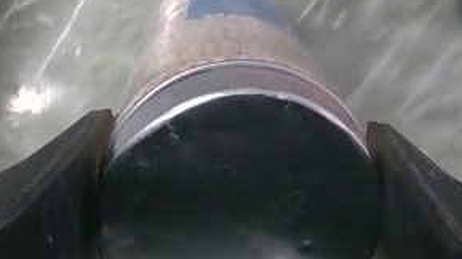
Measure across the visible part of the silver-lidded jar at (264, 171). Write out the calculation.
Real span ≈ 5.2 cm
Edge pixels: (113, 134), (378, 200)
Span in pixels = sqrt((378 - 113)^2 + (200 - 134)^2) = 273 px
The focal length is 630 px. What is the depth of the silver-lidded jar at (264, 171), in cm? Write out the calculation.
Depth = focal length * real span / span in pixels = 630 * 5.2 / 273 = 12.0 cm
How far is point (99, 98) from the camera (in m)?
0.338
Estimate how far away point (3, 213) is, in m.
0.086
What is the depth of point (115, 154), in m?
0.114
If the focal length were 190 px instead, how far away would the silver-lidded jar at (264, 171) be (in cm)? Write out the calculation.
Depth = focal length * real span / span in pixels = 190 * 5.2 / 273 = 3.6 cm
